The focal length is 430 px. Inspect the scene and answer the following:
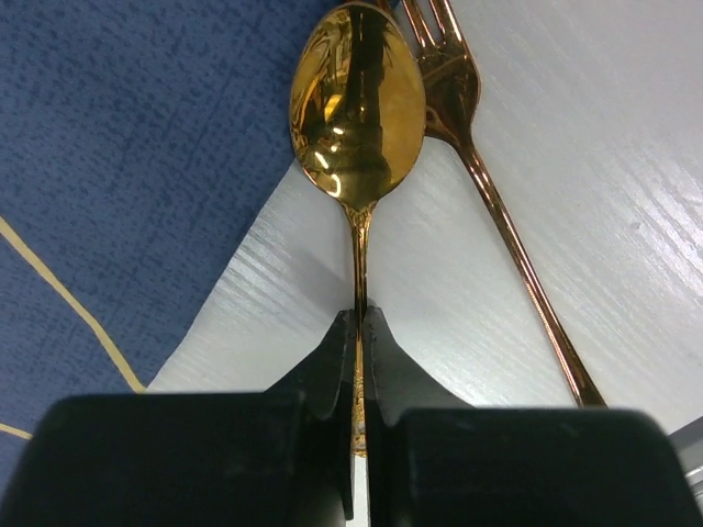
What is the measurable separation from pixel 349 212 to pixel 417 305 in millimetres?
44

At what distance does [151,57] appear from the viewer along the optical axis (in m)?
0.105

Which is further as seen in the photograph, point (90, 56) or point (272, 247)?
point (272, 247)

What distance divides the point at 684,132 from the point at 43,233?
0.618ft

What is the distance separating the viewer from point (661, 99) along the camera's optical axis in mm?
116

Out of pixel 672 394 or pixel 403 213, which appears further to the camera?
pixel 672 394

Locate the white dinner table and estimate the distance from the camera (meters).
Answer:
(615, 165), 0.125 meters

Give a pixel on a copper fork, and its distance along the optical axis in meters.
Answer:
[500, 220], 0.131 meters

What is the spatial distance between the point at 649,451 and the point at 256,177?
0.109 metres

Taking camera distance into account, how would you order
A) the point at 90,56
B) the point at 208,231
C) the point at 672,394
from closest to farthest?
the point at 90,56, the point at 208,231, the point at 672,394

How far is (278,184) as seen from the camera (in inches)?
4.84

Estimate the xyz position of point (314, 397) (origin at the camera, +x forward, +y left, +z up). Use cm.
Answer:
(7.6, 0.8, -2.4)

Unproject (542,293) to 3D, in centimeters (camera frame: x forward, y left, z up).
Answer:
(14.6, -6.3, -1.0)

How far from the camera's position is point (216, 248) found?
0.131 meters

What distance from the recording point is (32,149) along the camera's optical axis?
0.373 ft

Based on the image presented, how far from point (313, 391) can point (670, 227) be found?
0.418ft

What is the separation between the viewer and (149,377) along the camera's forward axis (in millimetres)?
156

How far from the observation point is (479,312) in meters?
0.149

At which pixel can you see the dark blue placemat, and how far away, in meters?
[132, 165], 0.117 meters

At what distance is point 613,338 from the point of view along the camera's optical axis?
158 mm

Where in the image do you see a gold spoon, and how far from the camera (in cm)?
(357, 104), 10.4 cm
